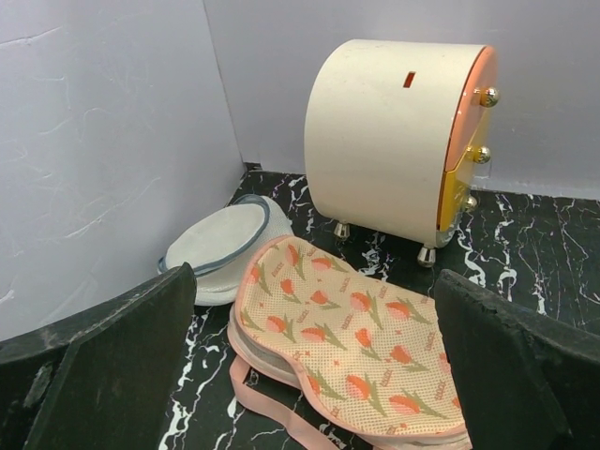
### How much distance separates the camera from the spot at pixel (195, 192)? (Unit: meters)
0.658 meters

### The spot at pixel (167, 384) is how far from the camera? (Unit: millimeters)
126 millimeters

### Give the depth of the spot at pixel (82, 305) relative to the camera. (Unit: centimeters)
47.0 centimeters

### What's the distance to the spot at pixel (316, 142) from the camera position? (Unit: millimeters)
465 millimeters

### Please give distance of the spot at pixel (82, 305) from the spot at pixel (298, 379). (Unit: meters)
0.263 meters

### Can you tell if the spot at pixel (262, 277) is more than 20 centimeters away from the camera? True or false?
true

